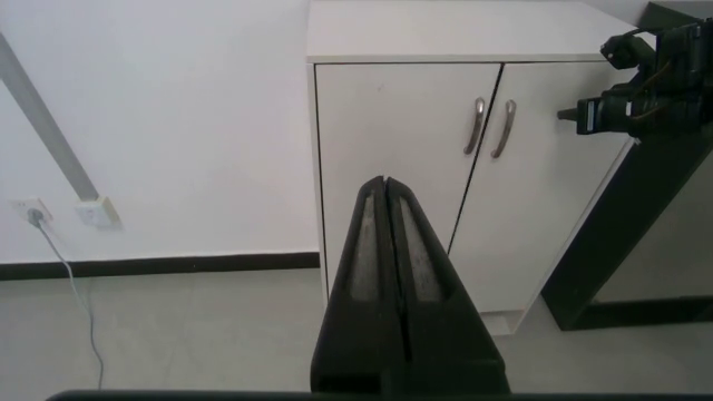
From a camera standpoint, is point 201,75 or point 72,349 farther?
point 72,349

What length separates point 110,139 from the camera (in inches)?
35.44

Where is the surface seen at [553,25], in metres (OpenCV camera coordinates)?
(0.344, -0.315, 0.641)

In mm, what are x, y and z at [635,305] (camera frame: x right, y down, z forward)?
(820, 299, 1073)

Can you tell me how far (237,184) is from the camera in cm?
102.1

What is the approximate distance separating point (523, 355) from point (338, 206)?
806 mm

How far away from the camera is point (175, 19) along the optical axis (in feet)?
2.428

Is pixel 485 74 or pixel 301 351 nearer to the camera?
pixel 485 74

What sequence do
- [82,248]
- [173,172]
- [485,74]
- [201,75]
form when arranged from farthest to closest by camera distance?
1. [82,248]
2. [173,172]
3. [201,75]
4. [485,74]

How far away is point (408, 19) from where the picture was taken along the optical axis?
63.6 centimetres

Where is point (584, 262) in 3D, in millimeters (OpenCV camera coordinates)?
(629, 160, 1010)

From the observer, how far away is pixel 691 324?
1.188 metres

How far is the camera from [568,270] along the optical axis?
3.529 feet

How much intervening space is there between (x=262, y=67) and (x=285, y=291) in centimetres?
70.8

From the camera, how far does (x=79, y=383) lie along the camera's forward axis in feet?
3.059

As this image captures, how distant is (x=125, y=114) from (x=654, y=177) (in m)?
1.201

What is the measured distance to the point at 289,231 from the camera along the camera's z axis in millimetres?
1160

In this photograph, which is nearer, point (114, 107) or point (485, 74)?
point (485, 74)

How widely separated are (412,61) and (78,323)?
123.6cm

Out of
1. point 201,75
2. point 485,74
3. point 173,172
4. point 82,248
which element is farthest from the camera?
point 82,248

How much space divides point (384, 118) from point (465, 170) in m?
0.193

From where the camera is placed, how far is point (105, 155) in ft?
3.041

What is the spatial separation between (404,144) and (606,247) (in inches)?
26.48
